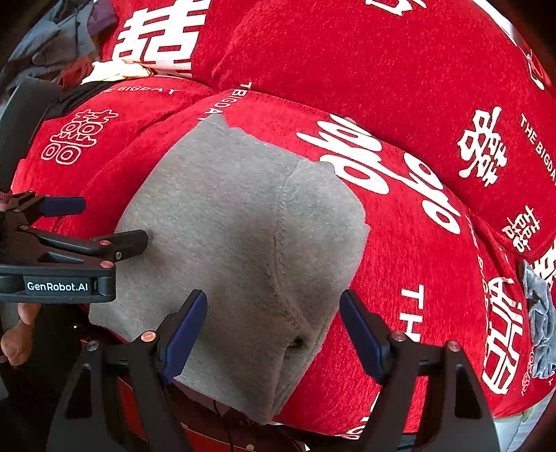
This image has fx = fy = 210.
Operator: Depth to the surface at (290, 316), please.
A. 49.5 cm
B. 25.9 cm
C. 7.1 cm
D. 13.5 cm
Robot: D
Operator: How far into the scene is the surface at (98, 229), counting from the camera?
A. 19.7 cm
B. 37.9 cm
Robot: A
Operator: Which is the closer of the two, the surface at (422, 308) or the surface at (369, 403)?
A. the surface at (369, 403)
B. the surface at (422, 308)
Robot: A
